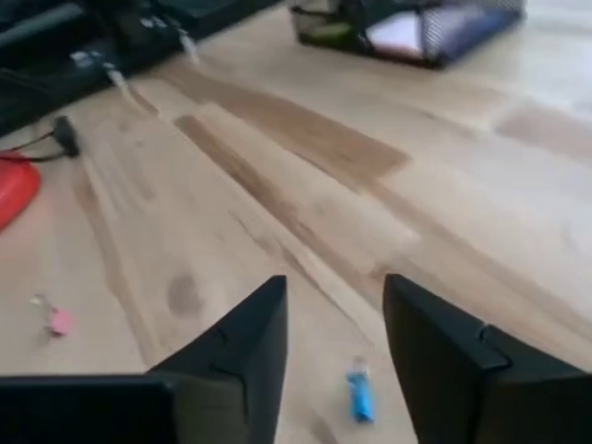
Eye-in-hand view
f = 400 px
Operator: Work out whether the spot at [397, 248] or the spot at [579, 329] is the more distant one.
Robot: The spot at [397, 248].
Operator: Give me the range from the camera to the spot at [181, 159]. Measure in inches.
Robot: 12.6 inches.
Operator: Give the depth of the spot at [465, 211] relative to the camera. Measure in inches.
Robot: 7.7 inches.
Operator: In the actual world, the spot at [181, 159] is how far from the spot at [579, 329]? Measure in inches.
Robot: 10.9 inches.
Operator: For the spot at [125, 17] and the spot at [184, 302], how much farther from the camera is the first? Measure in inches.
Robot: 12.6 inches.
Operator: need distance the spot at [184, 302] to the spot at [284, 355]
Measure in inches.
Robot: 4.9 inches.
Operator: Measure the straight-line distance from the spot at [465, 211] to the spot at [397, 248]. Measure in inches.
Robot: 1.6 inches.
